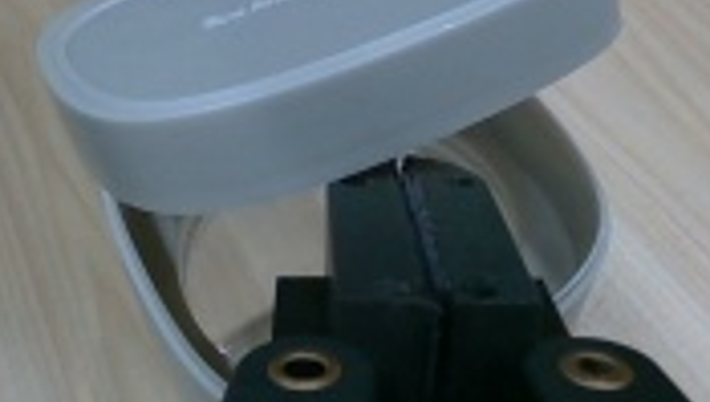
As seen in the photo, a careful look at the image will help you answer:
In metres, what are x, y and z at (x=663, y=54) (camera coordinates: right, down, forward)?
(0.103, -0.049, 0.297)

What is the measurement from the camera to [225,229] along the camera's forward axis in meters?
0.258

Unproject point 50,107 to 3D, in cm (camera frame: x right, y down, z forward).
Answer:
(-10.0, -3.1, 28.5)

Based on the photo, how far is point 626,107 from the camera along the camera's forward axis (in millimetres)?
285

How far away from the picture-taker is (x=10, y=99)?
0.287 meters

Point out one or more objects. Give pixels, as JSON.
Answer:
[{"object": "tilted lid", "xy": [338, 42]}]

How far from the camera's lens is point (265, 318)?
242 mm

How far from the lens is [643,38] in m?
0.301

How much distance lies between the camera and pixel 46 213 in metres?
0.262

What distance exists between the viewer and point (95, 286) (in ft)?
0.812

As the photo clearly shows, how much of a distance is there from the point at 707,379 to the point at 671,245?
0.040 metres

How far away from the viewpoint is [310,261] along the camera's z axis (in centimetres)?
25.3
